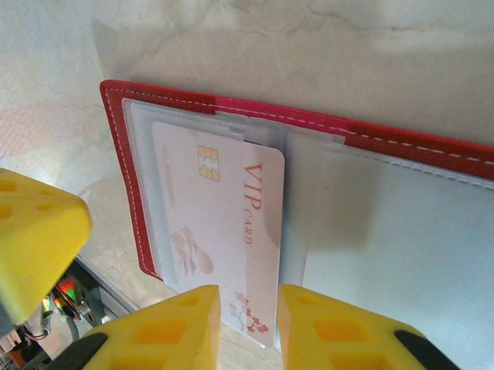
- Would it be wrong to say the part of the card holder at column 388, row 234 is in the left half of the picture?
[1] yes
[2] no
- [1] yes
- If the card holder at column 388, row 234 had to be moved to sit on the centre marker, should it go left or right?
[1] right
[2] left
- [2] left
